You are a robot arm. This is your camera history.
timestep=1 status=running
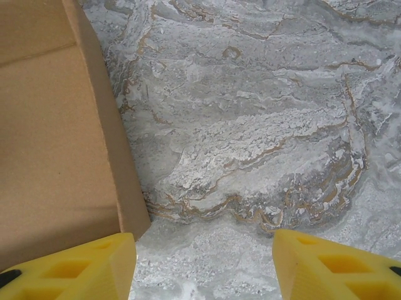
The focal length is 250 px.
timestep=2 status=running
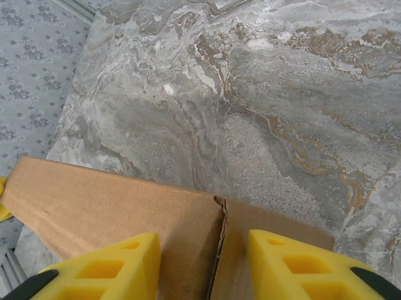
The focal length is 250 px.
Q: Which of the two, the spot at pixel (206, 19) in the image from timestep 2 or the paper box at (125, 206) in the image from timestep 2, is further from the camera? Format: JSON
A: {"answer": "spot at pixel (206, 19) in the image from timestep 2"}
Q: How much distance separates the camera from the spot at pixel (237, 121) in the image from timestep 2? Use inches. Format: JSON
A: {"answer_in": 11.4}
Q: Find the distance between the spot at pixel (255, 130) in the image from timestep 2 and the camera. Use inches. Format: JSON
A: {"answer_in": 10.6}
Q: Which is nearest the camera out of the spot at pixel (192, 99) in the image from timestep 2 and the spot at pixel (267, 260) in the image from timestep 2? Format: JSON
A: {"answer": "spot at pixel (267, 260) in the image from timestep 2"}
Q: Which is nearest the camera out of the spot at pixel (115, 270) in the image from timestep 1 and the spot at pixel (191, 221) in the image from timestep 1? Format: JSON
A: {"answer": "spot at pixel (115, 270) in the image from timestep 1"}
